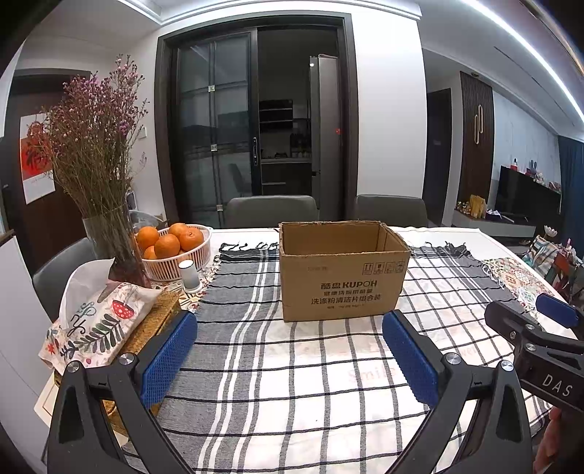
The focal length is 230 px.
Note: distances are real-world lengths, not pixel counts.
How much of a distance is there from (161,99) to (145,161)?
0.542 m

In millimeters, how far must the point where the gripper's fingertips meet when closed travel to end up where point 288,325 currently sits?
309

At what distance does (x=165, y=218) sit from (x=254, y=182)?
83.9 centimetres

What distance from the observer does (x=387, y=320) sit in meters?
0.104

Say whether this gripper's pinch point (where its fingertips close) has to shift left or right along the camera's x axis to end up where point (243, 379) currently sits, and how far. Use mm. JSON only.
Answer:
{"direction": "left", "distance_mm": 73}

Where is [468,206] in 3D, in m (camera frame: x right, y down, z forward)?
(2.304, -0.540, 2.183)

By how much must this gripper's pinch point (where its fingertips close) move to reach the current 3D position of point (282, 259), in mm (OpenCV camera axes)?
(-10, -17, 225)

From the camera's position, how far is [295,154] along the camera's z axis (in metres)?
3.618

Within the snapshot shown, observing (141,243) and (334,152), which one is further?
(334,152)

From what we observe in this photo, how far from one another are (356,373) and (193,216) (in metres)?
1.879

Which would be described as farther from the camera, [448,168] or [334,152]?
[448,168]

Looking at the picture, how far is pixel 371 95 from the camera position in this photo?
1.275m

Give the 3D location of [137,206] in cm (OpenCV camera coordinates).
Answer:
(-137.6, -37.5, 166.7)

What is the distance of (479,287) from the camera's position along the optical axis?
460mm

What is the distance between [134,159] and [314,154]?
1555 millimetres

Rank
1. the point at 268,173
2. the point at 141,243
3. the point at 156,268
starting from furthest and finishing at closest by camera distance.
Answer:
the point at 268,173, the point at 141,243, the point at 156,268

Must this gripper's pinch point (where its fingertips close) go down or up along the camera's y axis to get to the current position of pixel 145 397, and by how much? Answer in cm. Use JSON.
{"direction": "down", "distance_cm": 2.0}

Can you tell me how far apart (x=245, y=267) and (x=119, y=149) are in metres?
0.444

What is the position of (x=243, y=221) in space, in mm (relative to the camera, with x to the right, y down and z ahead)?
(-184, -106, 886)

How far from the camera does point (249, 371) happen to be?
320 mm

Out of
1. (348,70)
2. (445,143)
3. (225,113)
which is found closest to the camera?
(348,70)

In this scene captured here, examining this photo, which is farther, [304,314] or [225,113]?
[225,113]

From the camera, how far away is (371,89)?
4.103 ft

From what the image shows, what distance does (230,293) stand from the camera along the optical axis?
50.6 centimetres

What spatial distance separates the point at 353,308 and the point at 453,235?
708 millimetres

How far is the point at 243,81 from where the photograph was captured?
4.391 ft

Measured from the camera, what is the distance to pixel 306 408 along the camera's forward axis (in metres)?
0.258
